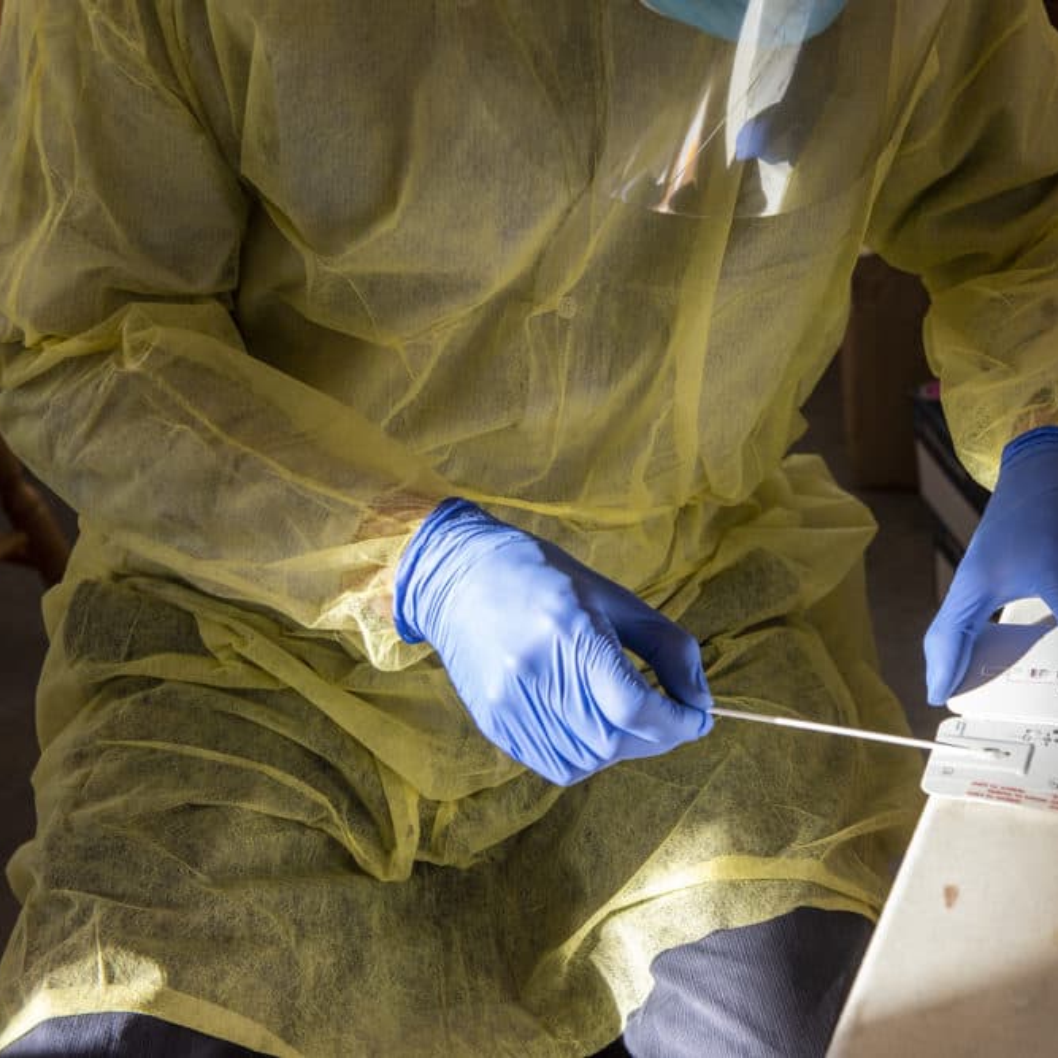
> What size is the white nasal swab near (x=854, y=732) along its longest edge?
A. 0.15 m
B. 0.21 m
A. 0.15 m
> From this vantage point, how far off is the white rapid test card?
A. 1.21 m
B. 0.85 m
A. 1.21 m
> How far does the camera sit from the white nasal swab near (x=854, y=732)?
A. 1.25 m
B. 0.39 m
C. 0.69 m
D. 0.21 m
A. 1.25 m
